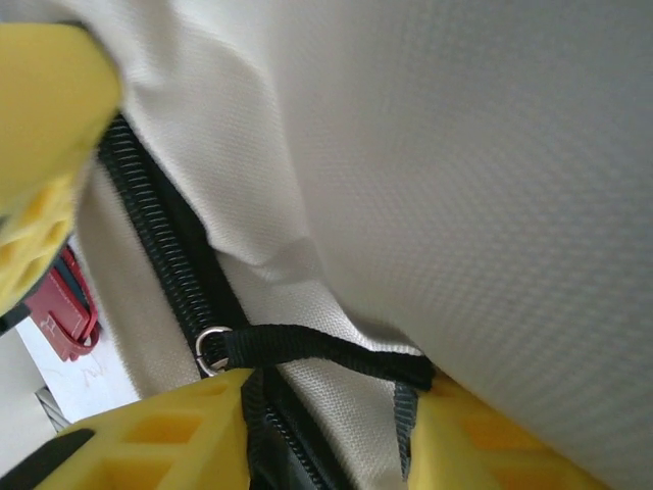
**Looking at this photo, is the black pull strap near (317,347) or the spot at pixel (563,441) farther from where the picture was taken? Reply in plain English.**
The black pull strap near (317,347) is more distant.

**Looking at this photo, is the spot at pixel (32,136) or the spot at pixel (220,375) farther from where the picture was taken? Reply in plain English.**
The spot at pixel (220,375) is more distant.

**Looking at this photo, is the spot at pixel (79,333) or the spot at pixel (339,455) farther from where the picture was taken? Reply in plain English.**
The spot at pixel (79,333) is more distant.

